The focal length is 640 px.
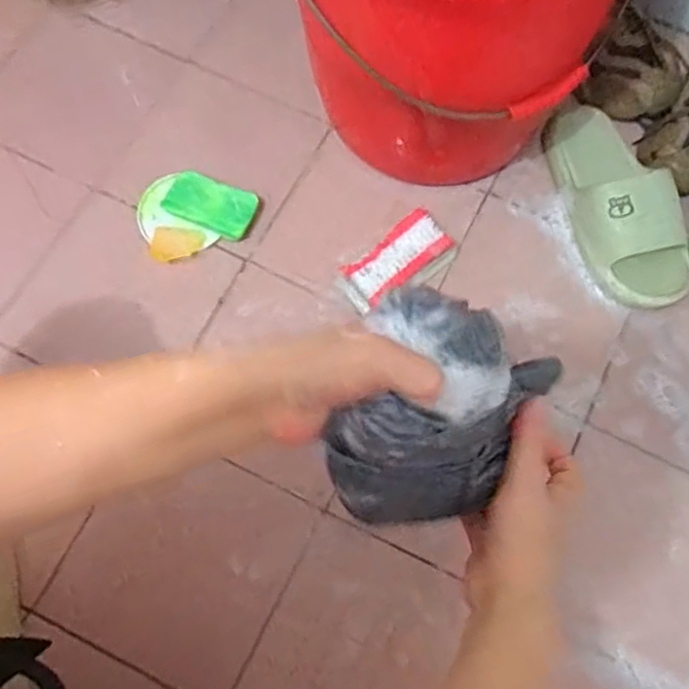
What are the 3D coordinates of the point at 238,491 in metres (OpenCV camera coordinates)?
(-0.105, 0.148, 0.648)

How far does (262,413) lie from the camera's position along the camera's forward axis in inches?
13.10

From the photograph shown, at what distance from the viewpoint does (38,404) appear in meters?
0.31

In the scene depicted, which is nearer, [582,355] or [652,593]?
[652,593]

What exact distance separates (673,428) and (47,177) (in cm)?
73.9

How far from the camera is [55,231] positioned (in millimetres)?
740

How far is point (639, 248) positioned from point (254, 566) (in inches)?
19.98

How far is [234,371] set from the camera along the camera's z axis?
1.057 feet

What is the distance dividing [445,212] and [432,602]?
1.365 ft

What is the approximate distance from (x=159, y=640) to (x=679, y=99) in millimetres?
784

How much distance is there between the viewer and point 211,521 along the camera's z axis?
0.64 metres

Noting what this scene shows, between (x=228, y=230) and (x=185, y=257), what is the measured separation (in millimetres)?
56

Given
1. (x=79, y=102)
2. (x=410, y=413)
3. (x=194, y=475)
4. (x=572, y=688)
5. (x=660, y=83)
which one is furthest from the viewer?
(x=79, y=102)

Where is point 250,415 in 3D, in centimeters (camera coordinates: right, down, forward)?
(-4.8, 3.7, 33.2)

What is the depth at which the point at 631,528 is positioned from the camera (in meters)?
0.61

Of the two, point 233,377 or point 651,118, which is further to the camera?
point 651,118

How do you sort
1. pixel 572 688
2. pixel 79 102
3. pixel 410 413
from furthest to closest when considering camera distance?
1. pixel 79 102
2. pixel 572 688
3. pixel 410 413

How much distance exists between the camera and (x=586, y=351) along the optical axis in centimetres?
66.9

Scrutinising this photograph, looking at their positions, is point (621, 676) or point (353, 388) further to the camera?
point (621, 676)

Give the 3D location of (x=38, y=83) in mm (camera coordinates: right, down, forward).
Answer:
(-362, -309, 800)

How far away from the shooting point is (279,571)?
0.62 meters

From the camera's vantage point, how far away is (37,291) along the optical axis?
70.8cm

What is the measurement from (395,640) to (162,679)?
8.51 inches
